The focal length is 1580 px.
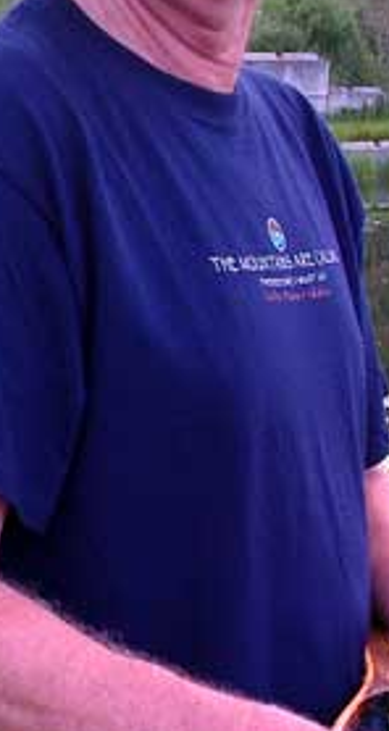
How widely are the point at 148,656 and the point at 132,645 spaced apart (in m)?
0.02

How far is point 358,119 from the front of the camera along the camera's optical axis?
20.9 m

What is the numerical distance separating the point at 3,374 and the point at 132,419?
0.17 meters

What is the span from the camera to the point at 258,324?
170 centimetres

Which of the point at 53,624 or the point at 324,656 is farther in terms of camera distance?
the point at 324,656

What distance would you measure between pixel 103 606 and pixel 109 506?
0.36 ft

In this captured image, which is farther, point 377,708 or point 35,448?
point 377,708

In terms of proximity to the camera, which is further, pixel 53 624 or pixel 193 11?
pixel 193 11

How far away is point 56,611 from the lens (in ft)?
5.16

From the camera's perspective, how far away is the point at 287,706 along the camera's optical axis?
1784 millimetres

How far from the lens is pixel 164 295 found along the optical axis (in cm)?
160

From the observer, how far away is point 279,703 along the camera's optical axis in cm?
177

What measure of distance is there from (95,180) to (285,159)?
1.50 ft

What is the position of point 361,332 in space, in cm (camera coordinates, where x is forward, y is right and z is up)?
(206, 22, 4)

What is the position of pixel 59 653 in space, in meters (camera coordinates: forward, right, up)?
(1.40, -0.12, -0.26)

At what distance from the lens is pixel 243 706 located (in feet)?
4.65

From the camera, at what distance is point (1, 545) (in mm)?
1587

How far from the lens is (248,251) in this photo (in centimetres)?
174

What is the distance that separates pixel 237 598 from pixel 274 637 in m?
0.10

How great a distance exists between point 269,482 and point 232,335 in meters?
0.17

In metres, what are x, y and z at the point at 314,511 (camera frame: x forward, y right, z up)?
(1.78, 0.14, -0.16)
